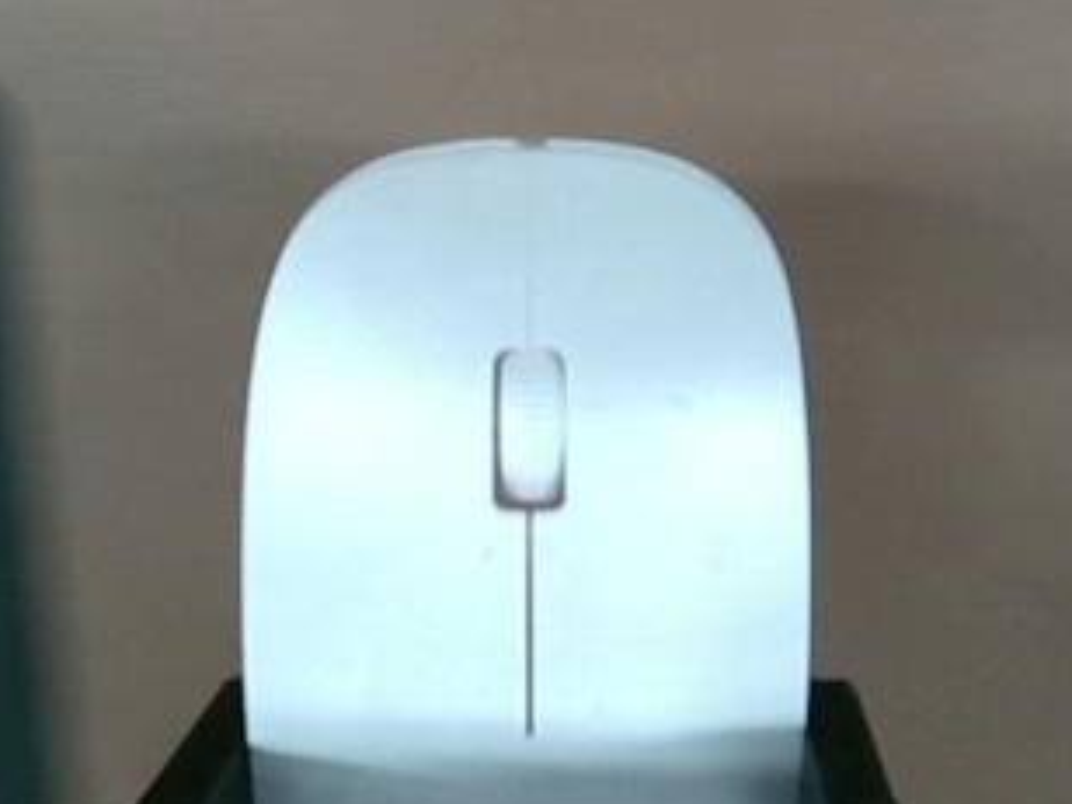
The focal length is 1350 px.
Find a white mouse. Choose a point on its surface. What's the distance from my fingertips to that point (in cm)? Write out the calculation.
Where the fingertips would meet: pixel (535, 793), depth ≈ 16.4 cm
White mouse: pixel (527, 443), depth ≈ 13.0 cm
Forward = object depth - fingertip depth = 13.0 - 16.4 = -3.4 cm
Right of the fingertips ≈ 0.1 cm
Down from the fingertips ≈ -4.7 cm
Distance = √(forward² + right² + down²) = √((-3.4)² + 0.1² + (-4.7)²) = 5.8 cm
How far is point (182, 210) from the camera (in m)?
0.211
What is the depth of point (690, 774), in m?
0.133
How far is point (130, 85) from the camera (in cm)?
20.8
